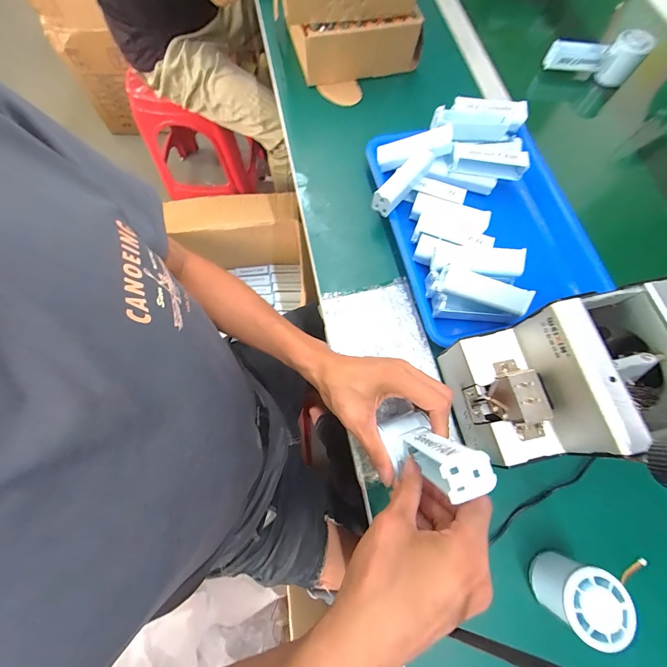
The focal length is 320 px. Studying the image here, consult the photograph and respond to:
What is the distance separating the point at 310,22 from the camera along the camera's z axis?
1.520 feet

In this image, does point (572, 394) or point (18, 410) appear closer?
point (18, 410)

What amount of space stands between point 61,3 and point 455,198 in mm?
1500

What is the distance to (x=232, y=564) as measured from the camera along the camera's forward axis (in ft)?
1.509

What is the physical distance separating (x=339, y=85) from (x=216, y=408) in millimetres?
559

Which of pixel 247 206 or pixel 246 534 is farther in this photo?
pixel 247 206

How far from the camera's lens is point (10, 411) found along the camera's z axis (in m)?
0.140

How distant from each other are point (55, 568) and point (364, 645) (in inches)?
6.61

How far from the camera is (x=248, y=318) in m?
0.369

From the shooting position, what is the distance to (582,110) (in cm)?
60.2

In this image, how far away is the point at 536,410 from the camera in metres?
0.275

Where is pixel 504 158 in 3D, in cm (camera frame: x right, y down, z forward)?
(23.2, -23.7, 43.3)

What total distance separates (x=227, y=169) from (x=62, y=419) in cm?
118.4

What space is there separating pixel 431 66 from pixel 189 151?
1.201m

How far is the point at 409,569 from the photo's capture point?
0.644 feet

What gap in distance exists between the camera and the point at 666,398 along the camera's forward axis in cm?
27.0

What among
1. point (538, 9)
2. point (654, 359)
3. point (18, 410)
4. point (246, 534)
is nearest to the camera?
point (18, 410)

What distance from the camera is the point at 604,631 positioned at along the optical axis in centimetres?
26.3

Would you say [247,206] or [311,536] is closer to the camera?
[311,536]

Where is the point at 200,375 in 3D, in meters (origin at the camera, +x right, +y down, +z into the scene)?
(-0.114, 0.036, 0.272)

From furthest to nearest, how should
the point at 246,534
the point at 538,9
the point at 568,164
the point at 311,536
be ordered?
the point at 568,164
the point at 538,9
the point at 311,536
the point at 246,534

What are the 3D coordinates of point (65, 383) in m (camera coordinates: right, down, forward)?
(-0.134, 0.025, 0.159)

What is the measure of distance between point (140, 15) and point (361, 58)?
0.546 m
